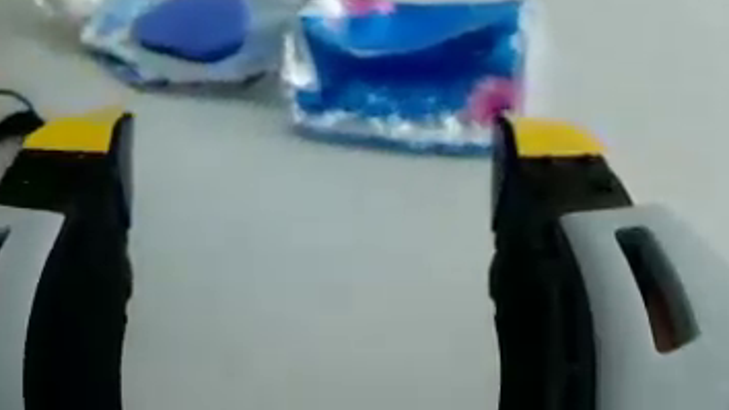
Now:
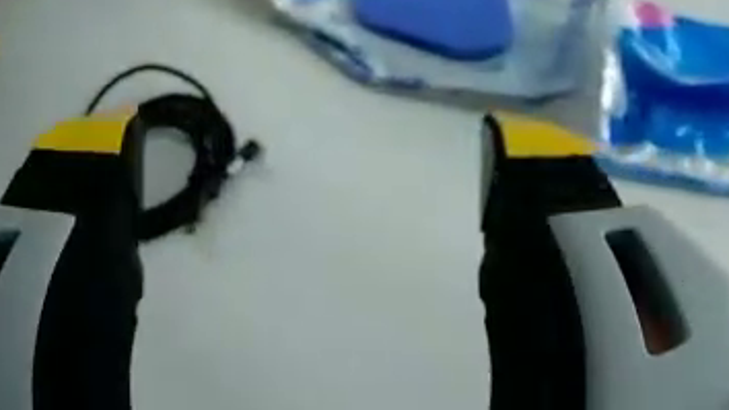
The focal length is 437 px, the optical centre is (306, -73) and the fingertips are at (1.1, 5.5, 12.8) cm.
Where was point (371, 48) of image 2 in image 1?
[145, 61]
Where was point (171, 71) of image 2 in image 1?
[11, 93]
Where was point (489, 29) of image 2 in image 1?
[224, 35]
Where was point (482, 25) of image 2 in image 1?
[220, 32]
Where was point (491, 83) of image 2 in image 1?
[215, 75]
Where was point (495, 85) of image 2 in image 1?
[218, 76]
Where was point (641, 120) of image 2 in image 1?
[335, 92]
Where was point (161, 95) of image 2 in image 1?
[3, 111]
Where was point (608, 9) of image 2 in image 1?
[311, 4]
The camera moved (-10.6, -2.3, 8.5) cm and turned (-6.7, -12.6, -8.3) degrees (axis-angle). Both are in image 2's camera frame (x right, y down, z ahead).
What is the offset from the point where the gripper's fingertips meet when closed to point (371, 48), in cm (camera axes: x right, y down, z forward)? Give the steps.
In image 1: (145, 61)
Lens distortion: too large to triangulate
Depth ~ 25.9 cm
Right of the camera ~ 4.0 cm
Down from the camera ~ 7.4 cm
Offset = (right, down, depth) - fingertips = (4.0, 7.4, 25.9) - (1.1, 5.5, 12.8) = (2.9, 1.9, 13.1) cm
Between the fingers? no
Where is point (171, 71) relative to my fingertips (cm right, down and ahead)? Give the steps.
In image 1: (11, 93)
Lens distortion: too large to triangulate
Depth ~ 26.3 cm
Right of the camera ~ -8.7 cm
Down from the camera ~ 9.3 cm
Offset = (right, down, depth) - fingertips = (-8.7, 9.3, 26.3) - (1.1, 5.5, 12.8) = (-9.8, 3.8, 13.5) cm
Between the fingers? no
